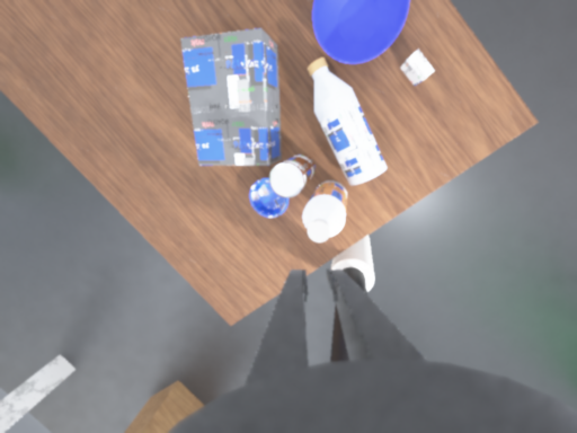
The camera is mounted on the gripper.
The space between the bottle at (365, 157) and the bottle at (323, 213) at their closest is 1.7 cm.
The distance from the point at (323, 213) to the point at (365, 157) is 12.6 cm.
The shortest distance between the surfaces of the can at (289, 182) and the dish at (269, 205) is 1.9 cm.
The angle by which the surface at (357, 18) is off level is 0 deg.
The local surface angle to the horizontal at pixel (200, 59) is 0 deg.
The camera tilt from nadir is 24 deg.
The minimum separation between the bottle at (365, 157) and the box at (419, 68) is 8.0 cm.
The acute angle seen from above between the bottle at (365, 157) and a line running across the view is 61 deg.
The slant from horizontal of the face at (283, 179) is 0 deg.
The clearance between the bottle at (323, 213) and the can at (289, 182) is 2.2 cm.
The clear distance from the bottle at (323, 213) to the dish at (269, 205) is 4.8 cm.
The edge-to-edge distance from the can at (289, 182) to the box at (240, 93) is 1.8 cm.
